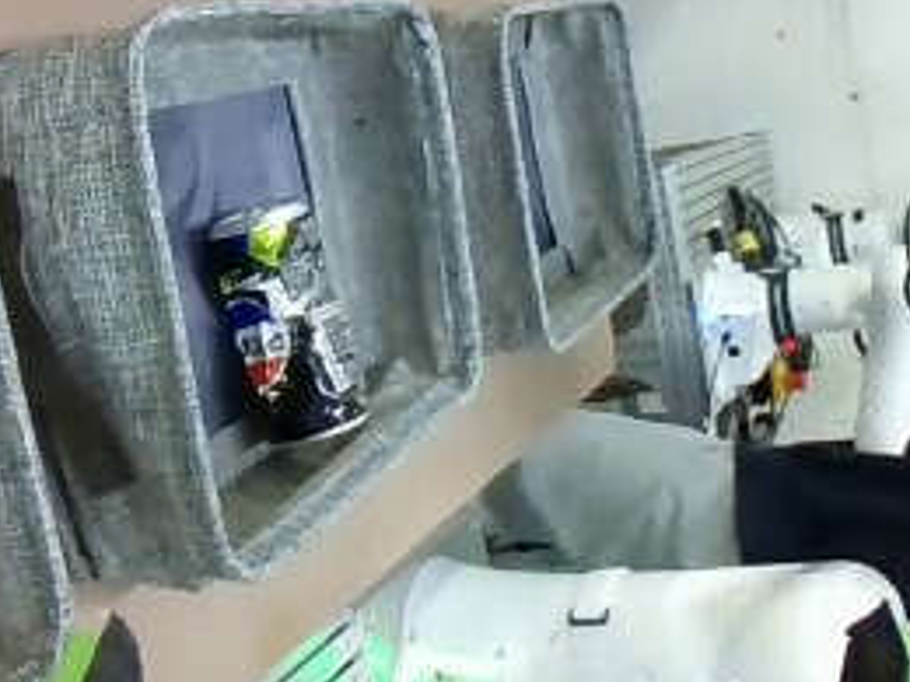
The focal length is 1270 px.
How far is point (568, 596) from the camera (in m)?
0.991
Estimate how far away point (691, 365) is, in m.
2.032
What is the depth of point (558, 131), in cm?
102.8
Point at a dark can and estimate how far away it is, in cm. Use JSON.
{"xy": [264, 250], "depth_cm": 58.1}
